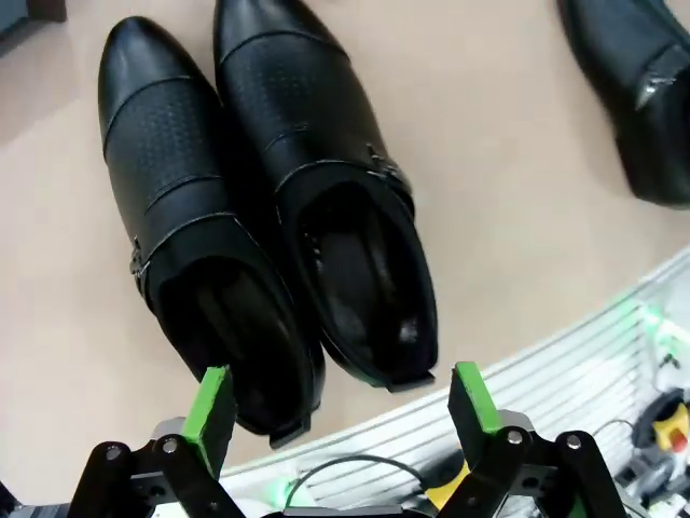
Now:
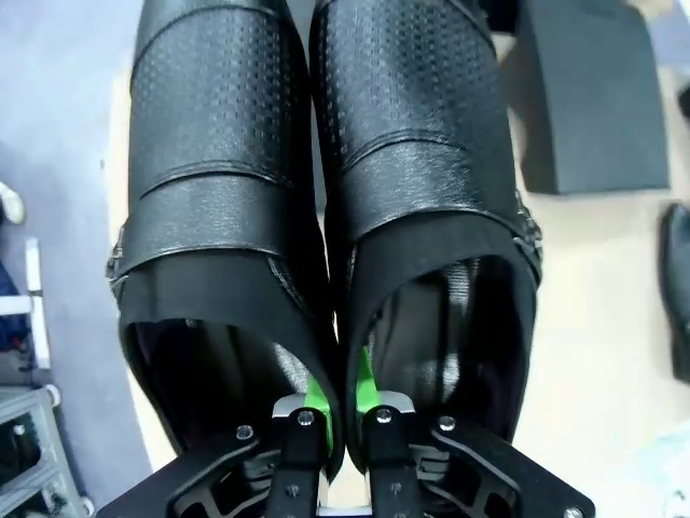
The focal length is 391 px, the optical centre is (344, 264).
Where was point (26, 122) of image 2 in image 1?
out of view
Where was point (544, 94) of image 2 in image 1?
out of view
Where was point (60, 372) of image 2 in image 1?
out of view
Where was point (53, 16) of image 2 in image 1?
out of view
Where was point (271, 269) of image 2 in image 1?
moved
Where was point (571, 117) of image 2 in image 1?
out of view
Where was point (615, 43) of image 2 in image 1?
out of view
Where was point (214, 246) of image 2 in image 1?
moved
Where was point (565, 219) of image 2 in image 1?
out of view
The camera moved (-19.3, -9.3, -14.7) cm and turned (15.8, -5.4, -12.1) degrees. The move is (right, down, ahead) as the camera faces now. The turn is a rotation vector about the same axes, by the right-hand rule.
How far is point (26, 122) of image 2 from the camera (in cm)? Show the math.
In image 1: out of view, so can't triangulate
Depth by eye ≈ 125.6 cm
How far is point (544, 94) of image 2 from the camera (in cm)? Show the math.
In image 1: out of view, so can't triangulate
Depth by eye ≈ 34.0 cm
